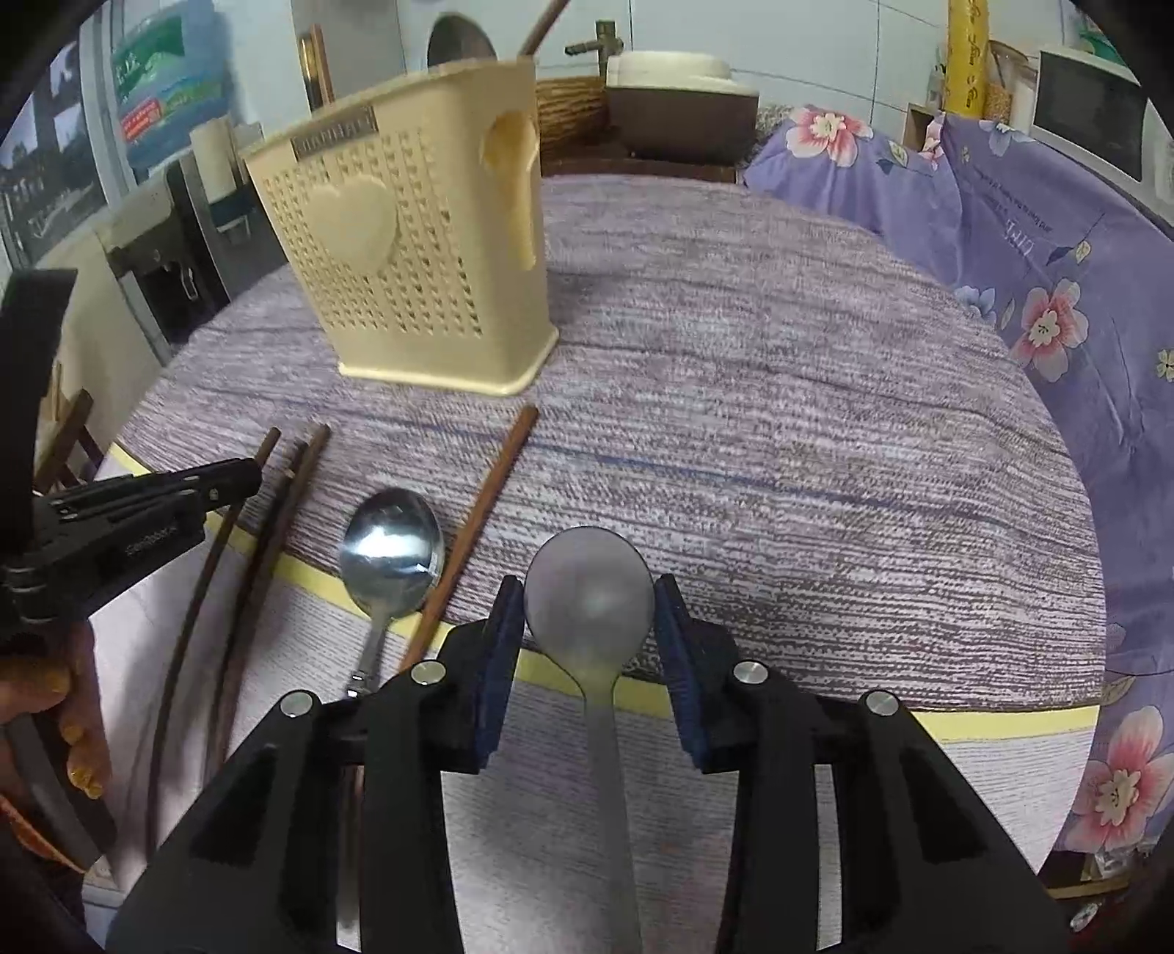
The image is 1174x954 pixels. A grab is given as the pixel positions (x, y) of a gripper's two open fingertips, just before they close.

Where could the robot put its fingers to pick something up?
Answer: [[335, 621], [462, 506]]

